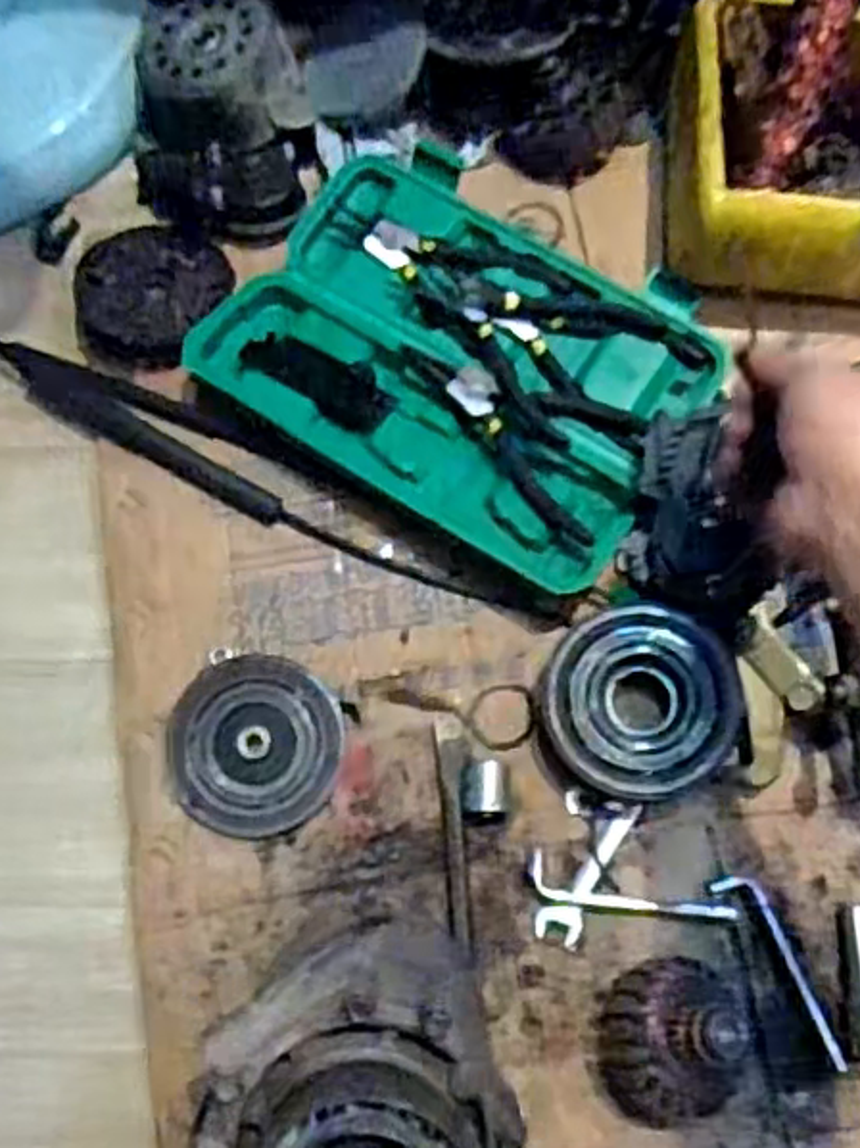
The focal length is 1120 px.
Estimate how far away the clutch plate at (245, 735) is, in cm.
67.0
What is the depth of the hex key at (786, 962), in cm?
63.1
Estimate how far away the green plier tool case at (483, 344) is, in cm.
72.7
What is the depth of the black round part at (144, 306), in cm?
75.1
